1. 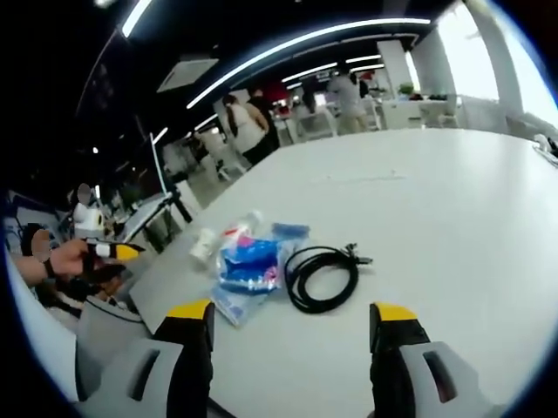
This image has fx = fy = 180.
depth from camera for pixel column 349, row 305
0.21m
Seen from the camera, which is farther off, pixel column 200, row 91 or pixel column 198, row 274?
pixel column 200, row 91
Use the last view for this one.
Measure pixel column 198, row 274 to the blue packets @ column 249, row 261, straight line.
0.17m
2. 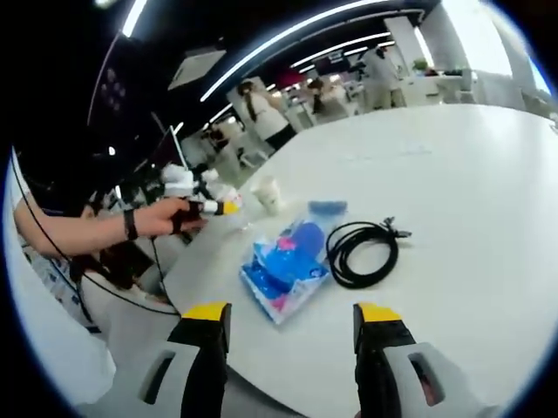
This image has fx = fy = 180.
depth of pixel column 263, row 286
0.27m
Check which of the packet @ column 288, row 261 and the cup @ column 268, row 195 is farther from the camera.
the cup
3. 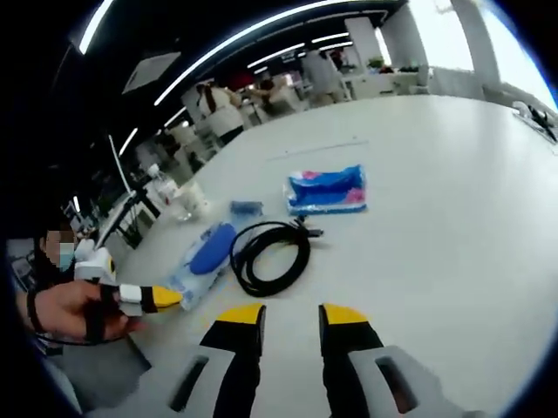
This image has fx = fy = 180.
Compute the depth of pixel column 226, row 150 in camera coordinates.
0.89m
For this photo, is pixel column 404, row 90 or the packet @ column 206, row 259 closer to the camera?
the packet @ column 206, row 259
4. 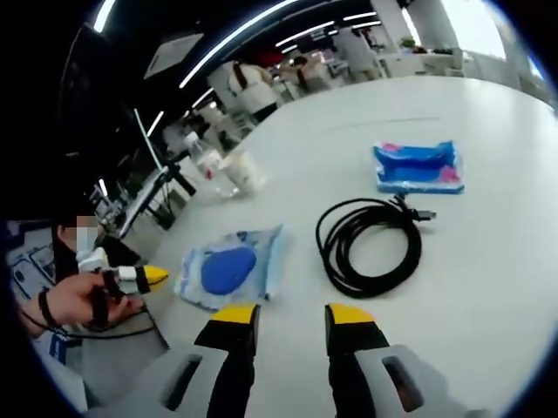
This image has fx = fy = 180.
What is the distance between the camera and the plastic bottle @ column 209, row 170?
0.37m
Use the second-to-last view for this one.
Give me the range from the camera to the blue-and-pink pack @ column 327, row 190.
0.28m
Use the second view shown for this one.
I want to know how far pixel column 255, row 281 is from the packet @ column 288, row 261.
0.06m
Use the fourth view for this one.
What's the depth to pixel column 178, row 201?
1.70m
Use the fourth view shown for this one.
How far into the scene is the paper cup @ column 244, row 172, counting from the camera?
0.35m
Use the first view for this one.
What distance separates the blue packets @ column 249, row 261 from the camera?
0.30m
